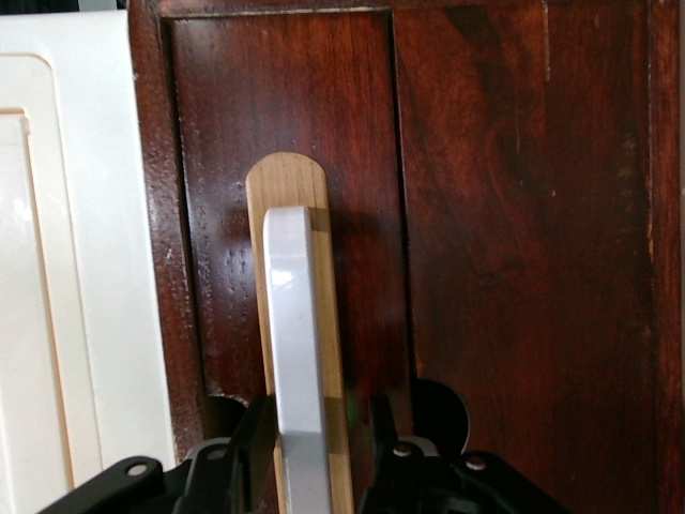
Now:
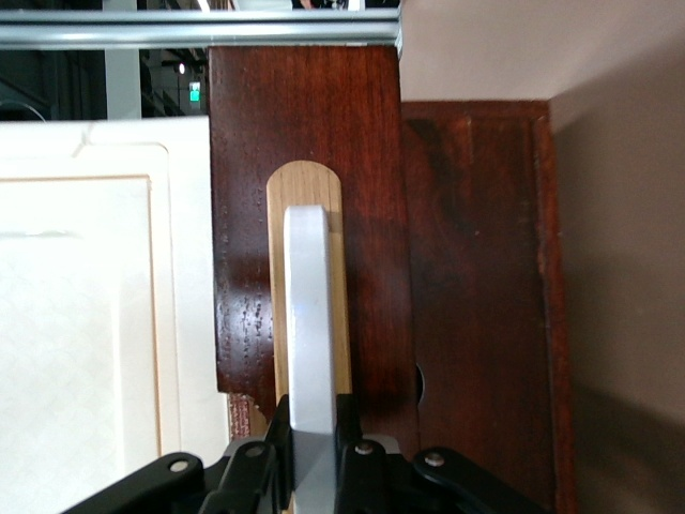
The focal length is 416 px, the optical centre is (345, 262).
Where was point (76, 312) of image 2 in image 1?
out of view
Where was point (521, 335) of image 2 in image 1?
[615, 348]
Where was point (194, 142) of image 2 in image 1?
[94, 53]
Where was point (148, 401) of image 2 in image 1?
[54, 461]
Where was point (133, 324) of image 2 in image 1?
[20, 349]
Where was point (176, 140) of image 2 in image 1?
[63, 49]
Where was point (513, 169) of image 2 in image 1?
[613, 89]
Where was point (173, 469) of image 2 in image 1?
on the gripper
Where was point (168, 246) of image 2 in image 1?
[66, 226]
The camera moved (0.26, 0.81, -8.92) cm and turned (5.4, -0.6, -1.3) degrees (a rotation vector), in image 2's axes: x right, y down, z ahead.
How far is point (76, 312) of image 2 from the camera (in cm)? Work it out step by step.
Match in image 1: out of view, so can't triangulate
Estimated depth ≈ 24.1 cm
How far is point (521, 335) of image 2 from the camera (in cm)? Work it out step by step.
Match in image 1: (615, 348)
Lens distortion: small
Corrected for the turn = (615, 348) rotated by (-5.4, 0.6, 1.3) degrees = (626, 397)
Shift in x = 626 − 521 = 105 px
Pixels from centre = 626 − 345 = 281 px
Depth = (focal length × move right − pixels from centre × move ahead) / shift = (416 × 0.26 − 281 × (-8.92)) / 105 = (108.16 − (-2506.52)) / 105 = 2614.68 / 105 = 24.9 cm
